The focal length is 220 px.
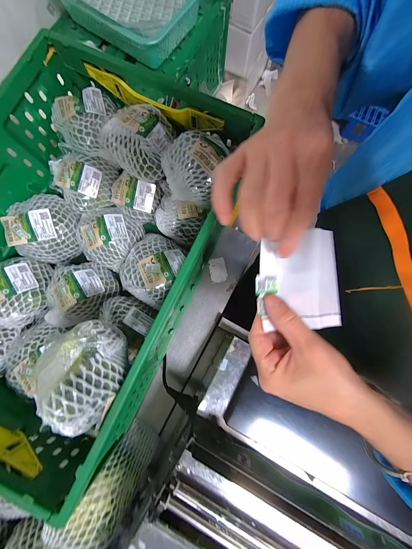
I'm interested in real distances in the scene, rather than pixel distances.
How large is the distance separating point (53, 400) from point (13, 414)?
233mm

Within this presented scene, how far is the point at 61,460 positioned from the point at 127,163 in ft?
1.569

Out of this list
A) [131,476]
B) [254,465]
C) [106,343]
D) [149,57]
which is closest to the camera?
[106,343]

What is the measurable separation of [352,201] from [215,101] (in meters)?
0.264

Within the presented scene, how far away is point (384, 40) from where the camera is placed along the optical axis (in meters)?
0.183

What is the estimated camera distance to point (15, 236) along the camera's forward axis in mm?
398

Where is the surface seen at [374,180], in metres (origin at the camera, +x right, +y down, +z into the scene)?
(0.154, -0.085, 0.199)

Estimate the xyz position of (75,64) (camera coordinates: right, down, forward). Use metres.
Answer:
(-0.223, -0.359, 0.373)

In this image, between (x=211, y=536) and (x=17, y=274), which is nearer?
(x=211, y=536)

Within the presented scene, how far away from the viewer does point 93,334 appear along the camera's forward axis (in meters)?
0.266

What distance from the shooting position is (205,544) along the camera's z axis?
283 mm

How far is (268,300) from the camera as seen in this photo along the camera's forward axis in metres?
0.199

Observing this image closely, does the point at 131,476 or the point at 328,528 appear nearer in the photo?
the point at 328,528

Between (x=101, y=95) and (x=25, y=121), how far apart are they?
13.9cm

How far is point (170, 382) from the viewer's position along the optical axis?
484mm

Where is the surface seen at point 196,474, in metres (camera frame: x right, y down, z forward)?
(-0.014, 0.286, 0.312)

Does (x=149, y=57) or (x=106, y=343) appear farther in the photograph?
(x=149, y=57)

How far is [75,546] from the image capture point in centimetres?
32.9

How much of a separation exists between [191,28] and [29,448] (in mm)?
992

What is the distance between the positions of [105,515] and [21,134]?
2.137 ft

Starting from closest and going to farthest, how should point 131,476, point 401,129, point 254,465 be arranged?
point 401,129 → point 254,465 → point 131,476

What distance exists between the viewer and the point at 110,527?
0.344 m

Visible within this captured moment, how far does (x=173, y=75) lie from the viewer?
59.4 cm
